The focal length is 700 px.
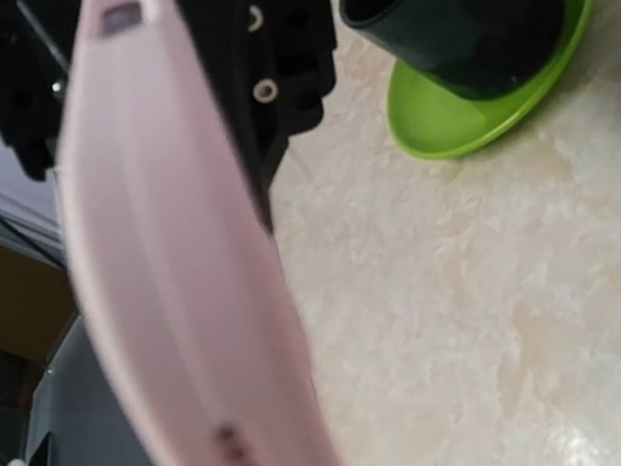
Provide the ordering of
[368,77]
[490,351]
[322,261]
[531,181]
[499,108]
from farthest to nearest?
1. [368,77]
2. [322,261]
3. [499,108]
4. [531,181]
5. [490,351]

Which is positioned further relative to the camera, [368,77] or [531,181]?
[368,77]

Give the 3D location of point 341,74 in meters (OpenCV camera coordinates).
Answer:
(0.024, -0.124, 0.538)

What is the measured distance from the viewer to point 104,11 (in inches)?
3.19

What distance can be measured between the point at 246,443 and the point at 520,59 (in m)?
0.324

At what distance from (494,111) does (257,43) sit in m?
0.211

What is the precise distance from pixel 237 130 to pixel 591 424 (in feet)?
0.593

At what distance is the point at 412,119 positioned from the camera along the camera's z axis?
402mm

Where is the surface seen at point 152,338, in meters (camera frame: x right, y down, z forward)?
(-0.009, 0.006, 0.040)

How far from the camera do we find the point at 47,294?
124.2cm

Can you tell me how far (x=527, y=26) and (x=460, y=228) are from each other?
0.346ft

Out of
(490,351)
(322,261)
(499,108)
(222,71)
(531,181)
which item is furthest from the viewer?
(322,261)

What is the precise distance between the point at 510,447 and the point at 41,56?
0.220m

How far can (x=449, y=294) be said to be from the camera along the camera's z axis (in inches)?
13.16

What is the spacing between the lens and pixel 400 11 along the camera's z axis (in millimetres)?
307

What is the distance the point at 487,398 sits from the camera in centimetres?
28.6

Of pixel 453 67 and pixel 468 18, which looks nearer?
pixel 468 18

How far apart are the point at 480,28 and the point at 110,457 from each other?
50.3 centimetres

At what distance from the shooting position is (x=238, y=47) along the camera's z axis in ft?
0.479

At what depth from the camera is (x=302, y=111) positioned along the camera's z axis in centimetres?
20.7

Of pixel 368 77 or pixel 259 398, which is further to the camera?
pixel 368 77

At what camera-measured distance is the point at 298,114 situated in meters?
0.206

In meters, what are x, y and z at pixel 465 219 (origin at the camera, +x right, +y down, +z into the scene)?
(0.078, -0.007, 0.346)
